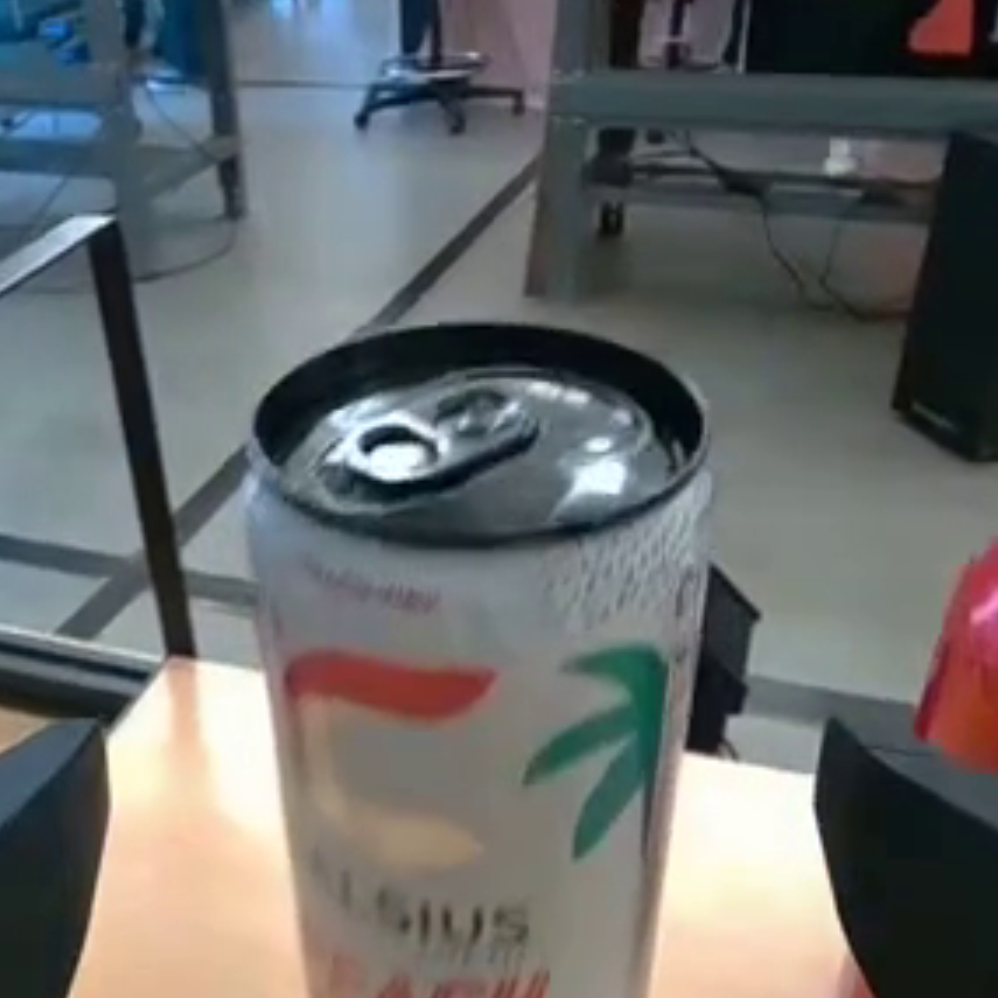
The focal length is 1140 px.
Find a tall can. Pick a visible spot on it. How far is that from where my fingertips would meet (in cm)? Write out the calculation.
Where the fingertips would meet: pixel (484, 779), depth ~ 10.9 cm
Tall can: pixel (477, 499), depth ~ 12.4 cm
Forward = object depth - fingertip depth = 12.4 - 10.9 = 1.5 cm
Right of the fingertips ~ 0.1 cm
Down from the fingertips ~ -2.8 cm
Distance = sqrt(forward**2 + right**2 + down**2) = sqrt(1.5**2 + 0.1**2 + (-2.8)**2) = 3.2 cm
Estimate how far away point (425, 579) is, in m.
0.12
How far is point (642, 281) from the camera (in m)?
3.06
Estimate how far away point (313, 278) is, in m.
3.24
